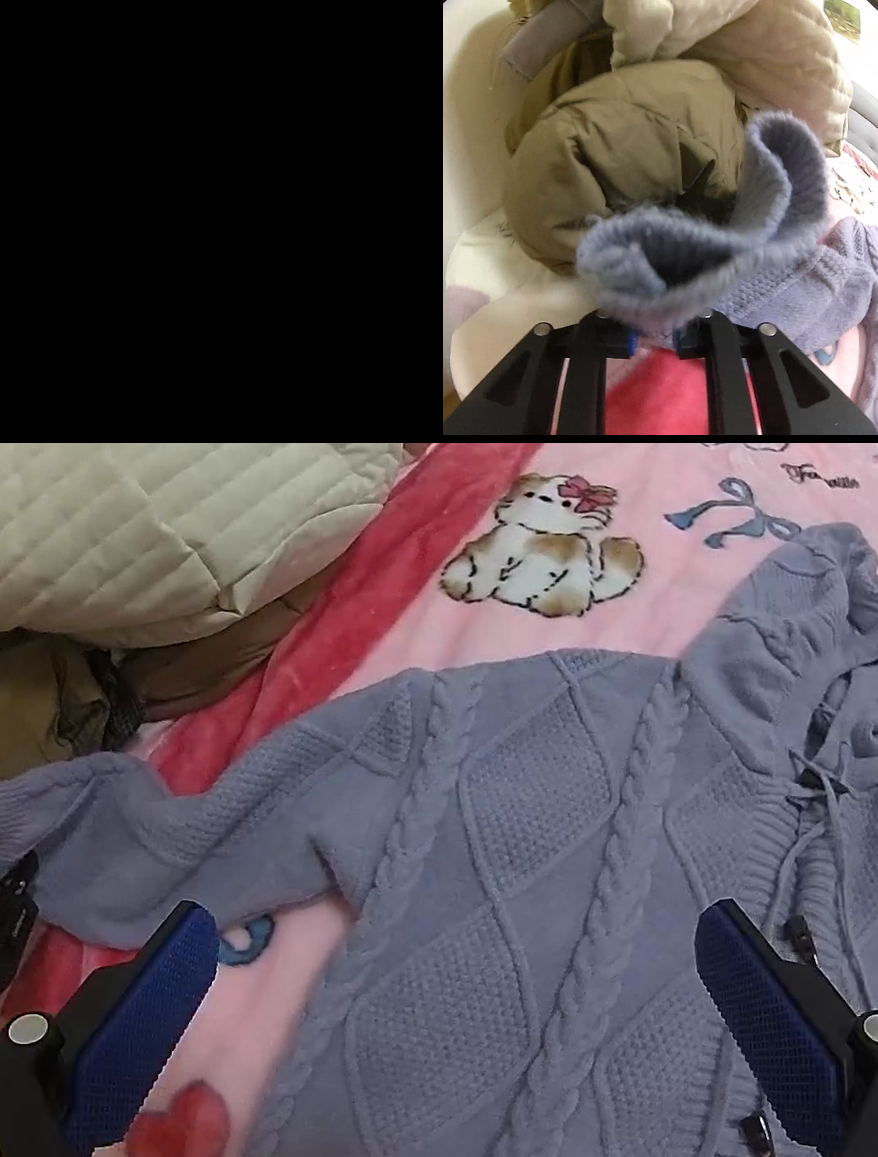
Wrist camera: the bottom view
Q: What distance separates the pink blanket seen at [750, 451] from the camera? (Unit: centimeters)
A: approx. 63.8 cm
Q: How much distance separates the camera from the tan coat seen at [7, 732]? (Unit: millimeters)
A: approx. 325 mm
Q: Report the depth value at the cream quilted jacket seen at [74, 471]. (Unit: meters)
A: approx. 0.250 m
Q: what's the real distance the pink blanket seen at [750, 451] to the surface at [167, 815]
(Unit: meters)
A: approx. 0.830 m
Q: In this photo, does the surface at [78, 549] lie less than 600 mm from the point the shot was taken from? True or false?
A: true
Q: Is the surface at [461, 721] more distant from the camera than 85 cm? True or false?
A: false
